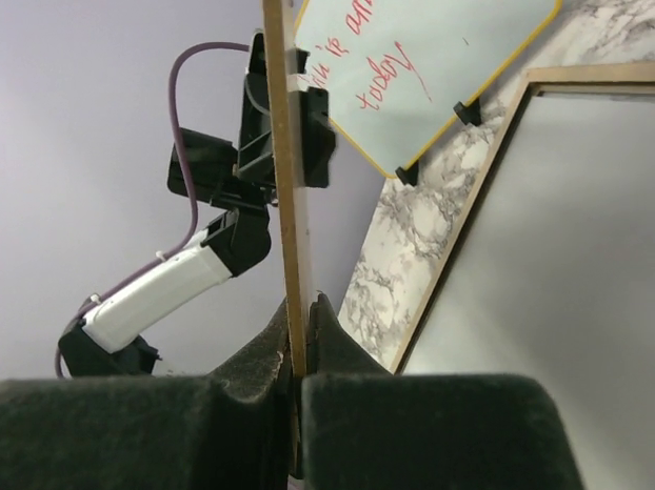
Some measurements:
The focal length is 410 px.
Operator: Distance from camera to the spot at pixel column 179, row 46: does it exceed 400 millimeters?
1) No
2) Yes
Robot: 2
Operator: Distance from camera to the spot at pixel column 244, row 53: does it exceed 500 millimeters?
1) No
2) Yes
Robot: 2
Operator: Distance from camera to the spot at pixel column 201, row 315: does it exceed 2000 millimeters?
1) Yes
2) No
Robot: 2
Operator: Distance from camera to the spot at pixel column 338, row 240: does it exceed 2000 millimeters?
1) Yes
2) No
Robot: 2
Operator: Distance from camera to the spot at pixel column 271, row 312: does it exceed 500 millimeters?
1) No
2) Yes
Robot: 2
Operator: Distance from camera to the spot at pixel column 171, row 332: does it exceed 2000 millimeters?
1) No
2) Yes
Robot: 1
